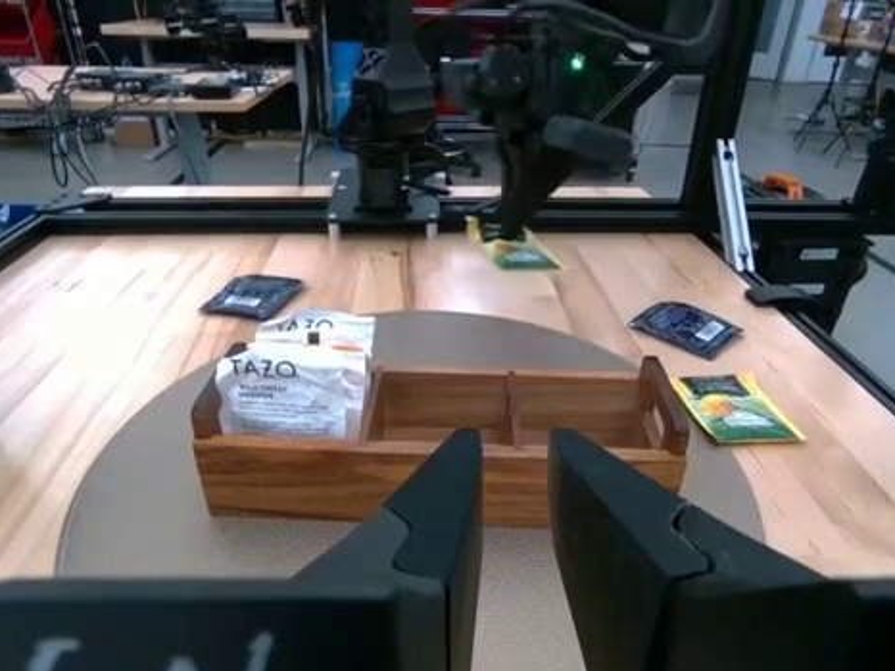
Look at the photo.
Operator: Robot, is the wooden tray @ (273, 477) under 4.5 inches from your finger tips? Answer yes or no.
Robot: No
